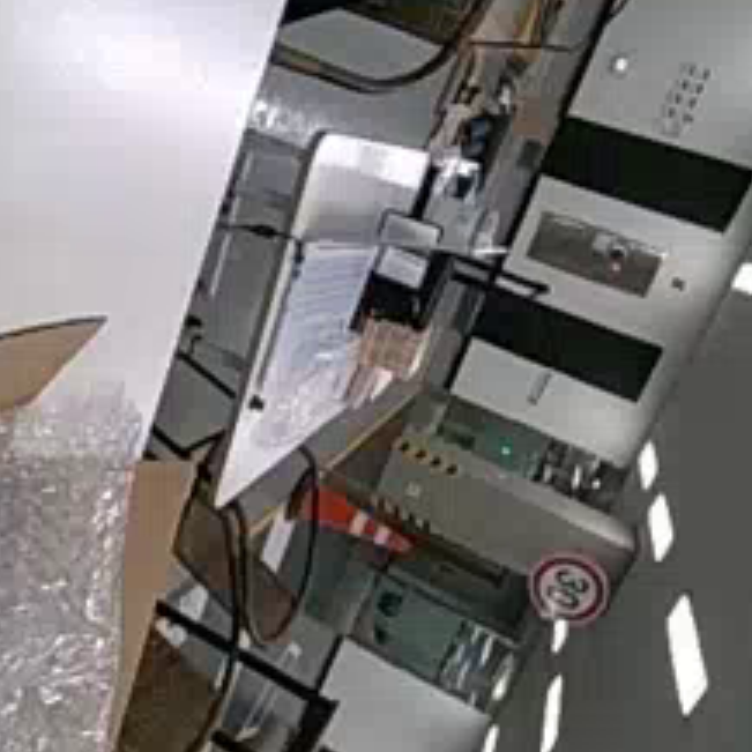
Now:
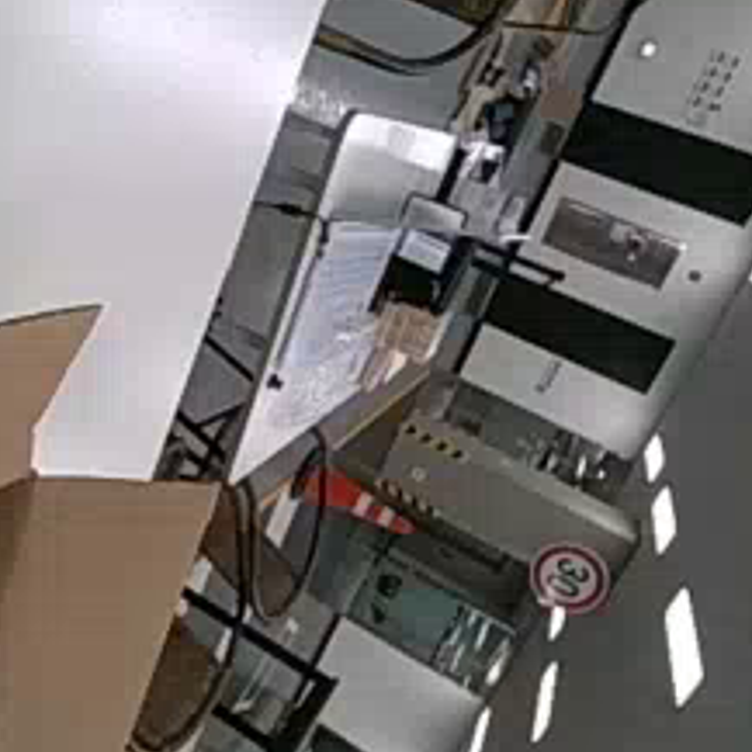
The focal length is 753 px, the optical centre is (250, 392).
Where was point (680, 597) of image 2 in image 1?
[681, 604]
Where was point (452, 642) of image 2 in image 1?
[456, 660]
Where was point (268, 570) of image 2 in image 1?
[264, 595]
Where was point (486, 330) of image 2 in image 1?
[476, 345]
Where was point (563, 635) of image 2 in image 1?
[566, 648]
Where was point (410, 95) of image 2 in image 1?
[388, 116]
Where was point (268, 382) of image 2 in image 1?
[250, 403]
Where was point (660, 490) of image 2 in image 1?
[655, 497]
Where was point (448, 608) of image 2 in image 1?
[451, 624]
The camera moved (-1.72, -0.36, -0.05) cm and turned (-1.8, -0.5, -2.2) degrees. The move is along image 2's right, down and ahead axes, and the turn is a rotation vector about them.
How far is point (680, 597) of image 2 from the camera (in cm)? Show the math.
Same point in image 1: (681, 604)
Lens distortion: small
Corrected for the turn = (681, 604) rotated by (1.8, 0.5, 2.2) degrees = (678, 596)
Parallax in x = 678 - 680 = -2 px, too small to triangulate
Depth ≈ 548.5 cm
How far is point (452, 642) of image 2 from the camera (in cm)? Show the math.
Same point in image 1: (456, 660)
Lens distortion: small
Corrected for the turn = (456, 660) rotated by (1.8, 0.5, 2.2) degrees = (451, 642)
Parallax in x = 451 - 452 = -1 px, too small to triangulate
Depth ≈ 1127.7 cm
